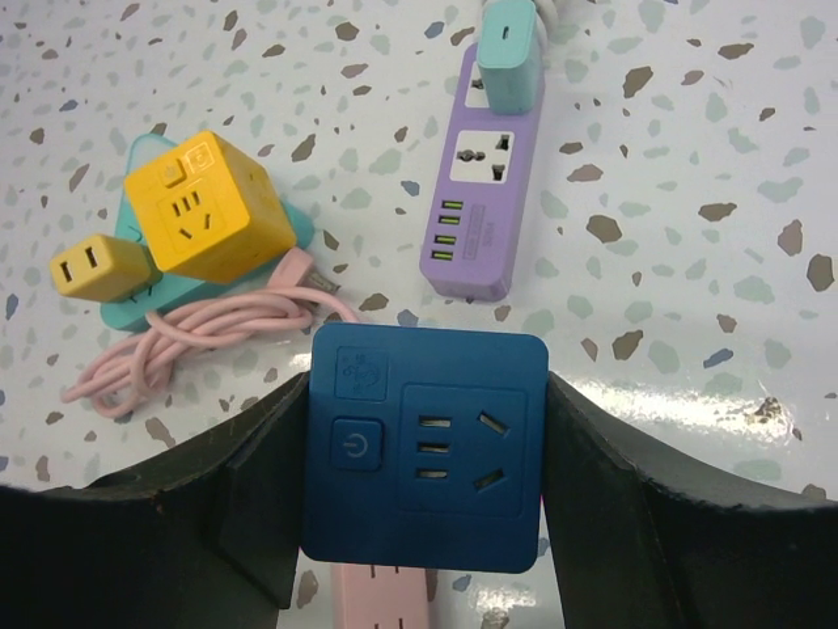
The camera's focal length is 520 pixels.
Operator: Give me the width of the blue plug block seen at [423, 448], please. Answer in a sentence.
Robot: The breadth of the blue plug block seen at [423, 448] is about 56 millimetres.
Operator: Which is closer: the blue plug block seen at [423, 448], the teal plastic power strip seen at [173, 291]? Answer in a sentence.
Robot: Comparing how far the blue plug block seen at [423, 448] and the teal plastic power strip seen at [173, 291] are from the camera, the nearer is the blue plug block.
Operator: What is the true 3D distance from the teal plastic power strip seen at [173, 291] to the blue plug block seen at [423, 448]? Answer in a sentence.
Robot: The Euclidean distance from the teal plastic power strip seen at [173, 291] to the blue plug block seen at [423, 448] measures 270 millimetres.
